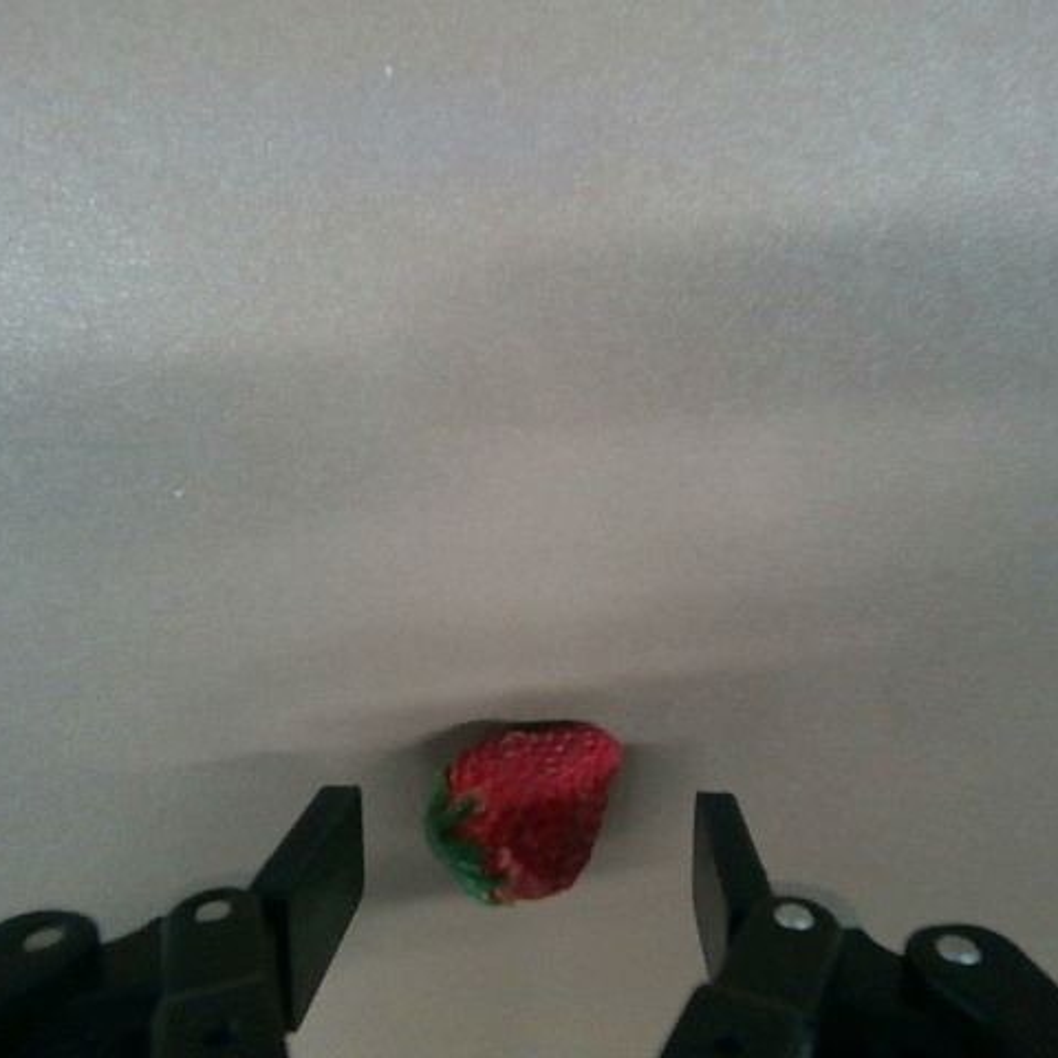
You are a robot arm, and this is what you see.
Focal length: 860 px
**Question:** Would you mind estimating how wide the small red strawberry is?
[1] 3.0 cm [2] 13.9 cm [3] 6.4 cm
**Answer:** [1] 3.0 cm

